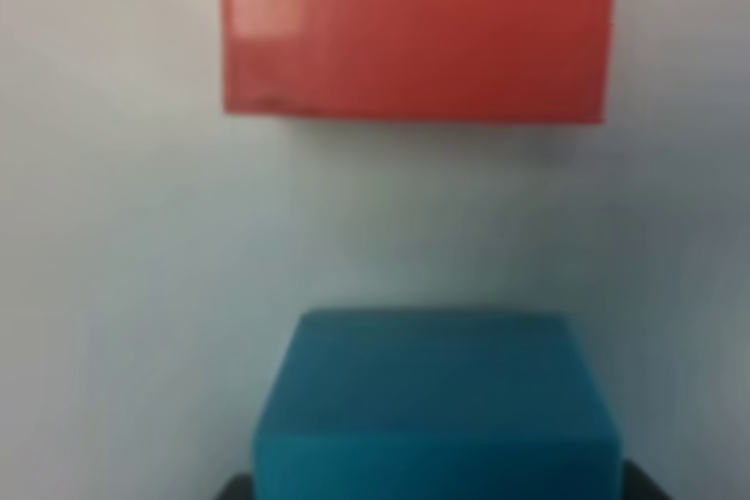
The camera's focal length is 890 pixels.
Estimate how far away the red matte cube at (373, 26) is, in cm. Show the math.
Actual size ≈ 4.2 cm
Edges: (223, 26), (611, 26)
Size in pixels = 611 - 223 = 388 px
Depth = focal length · actual size / size in pixels = 890 · 4.2 / 388 = 9.6 cm
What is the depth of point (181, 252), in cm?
13.3
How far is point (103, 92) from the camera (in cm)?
13.0
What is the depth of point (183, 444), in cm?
13.7
